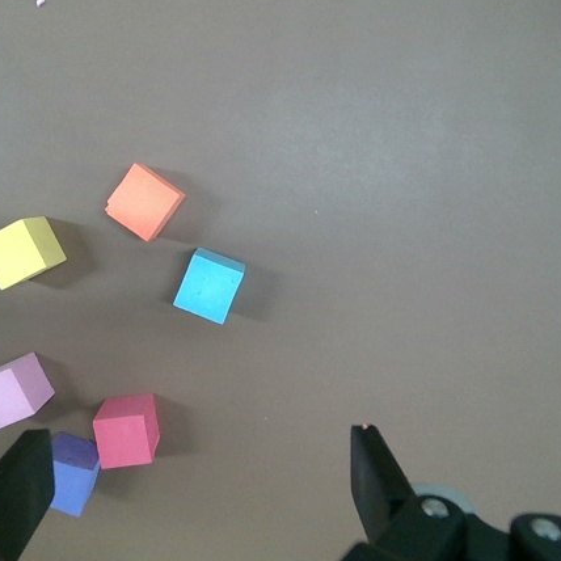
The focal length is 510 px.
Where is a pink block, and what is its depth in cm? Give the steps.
Pixel: (126, 433)
Edge pixels: (122, 398), (130, 464)
Apparent size = sqrt((130 - 122)^2 + (464 - 398)^2) = 66 px
True size ≈ 7.6 cm
Depth = focal length * true size / apparent size = 510 * 7.6 / 66 = 58.7 cm
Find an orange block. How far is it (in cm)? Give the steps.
Pixel: (144, 201)
Edge pixels: (125, 227), (161, 177)
Apparent size = sqrt((161 - 125)^2 + (227 - 177)^2) = 62 px
True size ≈ 6.5 cm
Depth = focal length * true size / apparent size = 510 * 6.5 / 62 = 53.5 cm
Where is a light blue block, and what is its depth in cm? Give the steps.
Pixel: (214, 275)
Edge pixels: (184, 275), (234, 295)
Apparent size = sqrt((234 - 184)^2 + (295 - 275)^2) = 54 px
True size ≈ 5.7 cm
Depth = focal length * true size / apparent size = 510 * 5.7 / 54 = 53.8 cm
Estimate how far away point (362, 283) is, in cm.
59.2
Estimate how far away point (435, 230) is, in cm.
58.0
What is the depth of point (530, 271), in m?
0.58
